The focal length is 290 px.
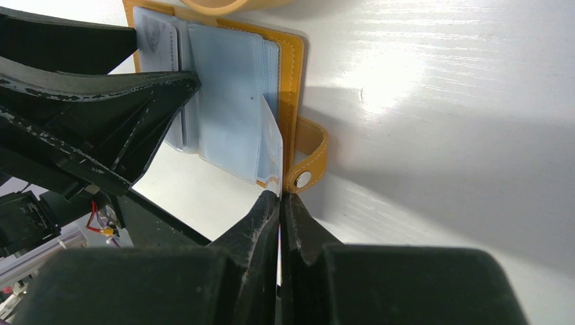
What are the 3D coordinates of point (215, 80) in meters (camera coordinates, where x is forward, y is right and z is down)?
(0.177, -0.042, -0.049)

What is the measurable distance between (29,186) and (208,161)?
41.1 centimetres

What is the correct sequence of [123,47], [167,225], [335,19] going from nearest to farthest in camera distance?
[335,19] < [123,47] < [167,225]

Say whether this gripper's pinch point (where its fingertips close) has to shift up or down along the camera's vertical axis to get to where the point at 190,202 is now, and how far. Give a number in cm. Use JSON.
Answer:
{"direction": "down", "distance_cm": 2.3}

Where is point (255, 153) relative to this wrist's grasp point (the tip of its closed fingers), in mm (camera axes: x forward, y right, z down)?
(31, -16, -23)

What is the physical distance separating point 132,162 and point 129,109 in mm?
33

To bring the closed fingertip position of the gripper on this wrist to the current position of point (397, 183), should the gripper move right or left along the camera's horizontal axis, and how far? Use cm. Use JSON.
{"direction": "right", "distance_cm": 5.8}

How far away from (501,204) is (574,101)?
45mm

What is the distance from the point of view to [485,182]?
11.8 cm

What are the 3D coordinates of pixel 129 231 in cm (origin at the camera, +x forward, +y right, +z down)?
(48.0, -25.8, 11.7)

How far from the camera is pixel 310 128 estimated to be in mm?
157

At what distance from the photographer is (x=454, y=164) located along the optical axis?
0.123 metres

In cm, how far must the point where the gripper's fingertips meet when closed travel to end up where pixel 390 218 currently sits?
5.9

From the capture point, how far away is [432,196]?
5.30 inches

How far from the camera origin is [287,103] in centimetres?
15.7

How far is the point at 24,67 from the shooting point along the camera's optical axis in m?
0.108

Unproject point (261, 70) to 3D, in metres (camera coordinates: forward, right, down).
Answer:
(0.154, -0.013, -0.048)

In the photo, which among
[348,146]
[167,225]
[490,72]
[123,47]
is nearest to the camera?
[490,72]

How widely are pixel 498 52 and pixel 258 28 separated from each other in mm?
106

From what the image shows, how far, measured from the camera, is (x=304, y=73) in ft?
0.484

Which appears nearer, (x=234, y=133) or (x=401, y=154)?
(x=401, y=154)

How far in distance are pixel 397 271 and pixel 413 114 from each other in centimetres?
10.7

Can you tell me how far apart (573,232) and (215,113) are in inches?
7.17

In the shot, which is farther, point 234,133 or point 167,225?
point 167,225

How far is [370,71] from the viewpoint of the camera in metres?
0.127

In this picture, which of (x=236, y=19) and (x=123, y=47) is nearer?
(x=236, y=19)

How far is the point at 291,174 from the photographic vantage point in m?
0.131
